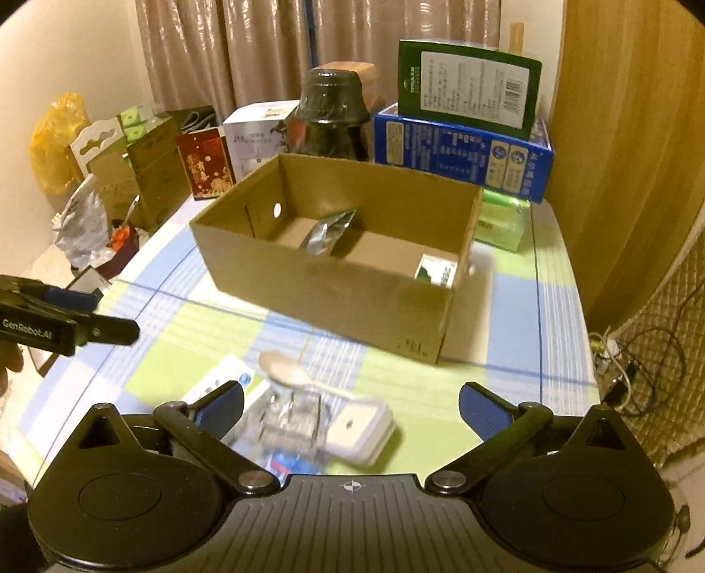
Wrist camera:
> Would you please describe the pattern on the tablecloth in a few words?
Blue, green and white checks
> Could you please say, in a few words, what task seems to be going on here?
Packing items into a cardboard box
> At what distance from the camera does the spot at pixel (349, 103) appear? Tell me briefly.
Estimated at 17 inches.
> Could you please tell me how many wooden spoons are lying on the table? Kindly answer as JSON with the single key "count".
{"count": 1}
